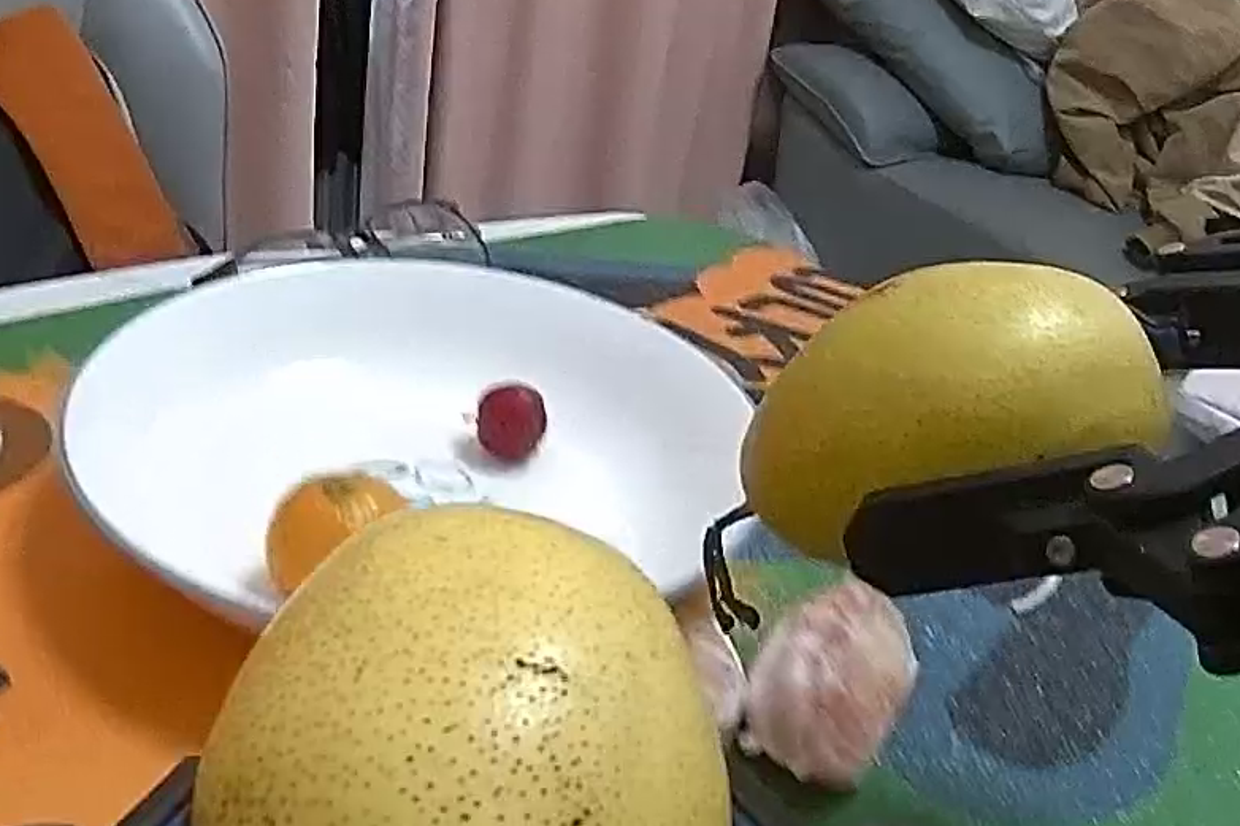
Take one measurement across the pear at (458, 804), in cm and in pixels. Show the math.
Real size ≈ 5.5 cm
Opposite edges: (192, 804), (730, 804)
Apparent size = 730 − 192 = 538 px
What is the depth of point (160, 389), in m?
0.357
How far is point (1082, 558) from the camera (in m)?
0.157
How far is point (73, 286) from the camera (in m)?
0.484
